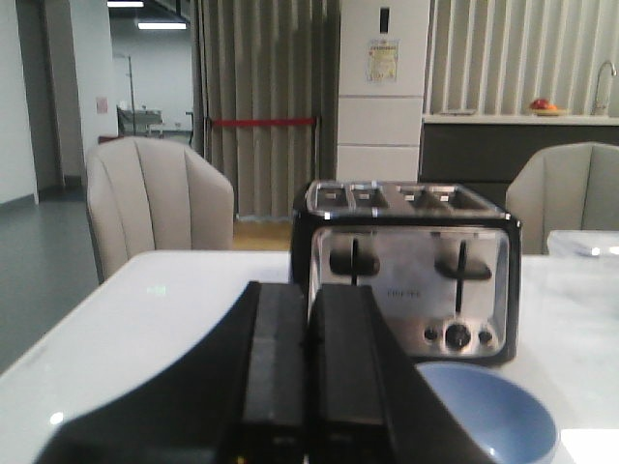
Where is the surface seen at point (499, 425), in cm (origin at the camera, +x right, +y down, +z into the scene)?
(16.8, 19.1, 42.4)

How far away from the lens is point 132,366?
1.775 ft

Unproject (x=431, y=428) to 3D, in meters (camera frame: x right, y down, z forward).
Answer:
(0.018, 0.032, 0.070)

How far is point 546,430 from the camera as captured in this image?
375 mm

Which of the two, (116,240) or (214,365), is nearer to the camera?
(214,365)

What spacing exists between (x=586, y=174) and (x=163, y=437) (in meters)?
1.904

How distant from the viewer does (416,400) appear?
76mm

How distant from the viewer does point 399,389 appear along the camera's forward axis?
0.257ft

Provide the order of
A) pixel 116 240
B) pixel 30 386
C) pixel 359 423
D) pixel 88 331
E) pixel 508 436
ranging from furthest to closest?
1. pixel 116 240
2. pixel 88 331
3. pixel 30 386
4. pixel 508 436
5. pixel 359 423

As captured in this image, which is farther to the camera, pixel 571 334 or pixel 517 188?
pixel 517 188

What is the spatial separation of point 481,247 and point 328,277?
0.553ft

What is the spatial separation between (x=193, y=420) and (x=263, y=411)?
1.2cm

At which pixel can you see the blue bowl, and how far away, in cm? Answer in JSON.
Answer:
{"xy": [497, 415], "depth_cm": 42.8}

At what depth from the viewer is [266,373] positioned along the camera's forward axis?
0.268 feet

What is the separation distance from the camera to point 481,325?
53.1 centimetres

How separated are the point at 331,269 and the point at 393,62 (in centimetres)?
309.1

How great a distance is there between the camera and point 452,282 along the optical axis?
1.722 ft

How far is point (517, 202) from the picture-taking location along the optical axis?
1662mm
